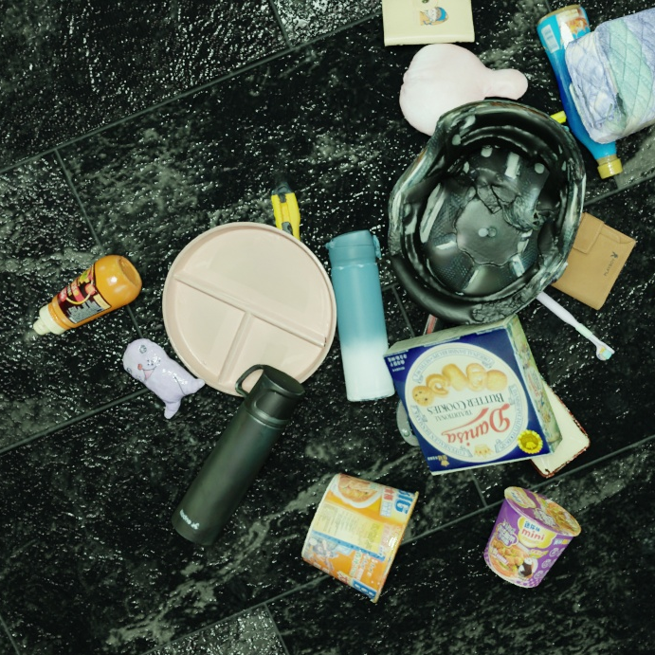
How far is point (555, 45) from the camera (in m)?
1.09
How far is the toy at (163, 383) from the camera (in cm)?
114.5
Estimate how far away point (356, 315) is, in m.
1.10
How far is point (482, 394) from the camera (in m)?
1.08
